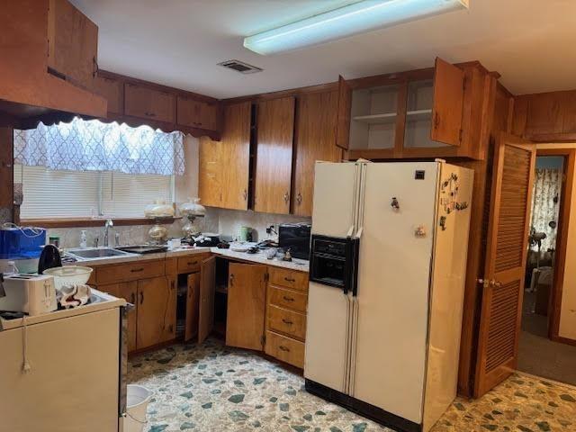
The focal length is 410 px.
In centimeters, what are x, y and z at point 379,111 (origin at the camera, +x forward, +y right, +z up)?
(335, 74, 85)

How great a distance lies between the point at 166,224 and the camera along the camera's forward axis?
4.29 m

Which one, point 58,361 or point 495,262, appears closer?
point 58,361

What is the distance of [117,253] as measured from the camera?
354cm

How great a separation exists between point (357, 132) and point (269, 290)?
1.48m

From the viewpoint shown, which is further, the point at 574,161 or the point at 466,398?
the point at 574,161

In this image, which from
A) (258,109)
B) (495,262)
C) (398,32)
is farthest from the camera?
(258,109)

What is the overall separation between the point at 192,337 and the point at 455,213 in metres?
2.53

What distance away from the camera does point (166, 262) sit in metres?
3.60

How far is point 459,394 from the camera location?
10.0 feet

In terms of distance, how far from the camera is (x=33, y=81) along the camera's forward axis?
1556mm

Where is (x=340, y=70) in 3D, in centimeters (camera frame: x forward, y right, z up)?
(307, 39, 108)

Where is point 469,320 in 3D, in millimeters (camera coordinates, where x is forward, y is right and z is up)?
(2998, 1319, -763)

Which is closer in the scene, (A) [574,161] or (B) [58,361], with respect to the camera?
(B) [58,361]

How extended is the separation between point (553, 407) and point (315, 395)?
1.72 meters

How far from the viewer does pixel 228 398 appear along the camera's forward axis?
290 centimetres

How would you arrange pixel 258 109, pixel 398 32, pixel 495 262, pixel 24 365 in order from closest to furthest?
pixel 24 365 < pixel 398 32 < pixel 495 262 < pixel 258 109

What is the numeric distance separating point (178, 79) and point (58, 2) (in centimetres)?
172

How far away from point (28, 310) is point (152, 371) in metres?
1.85

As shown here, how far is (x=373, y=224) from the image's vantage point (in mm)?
2676

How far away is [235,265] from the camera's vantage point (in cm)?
358

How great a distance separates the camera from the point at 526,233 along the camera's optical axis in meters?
3.38

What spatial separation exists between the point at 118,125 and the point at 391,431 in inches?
131
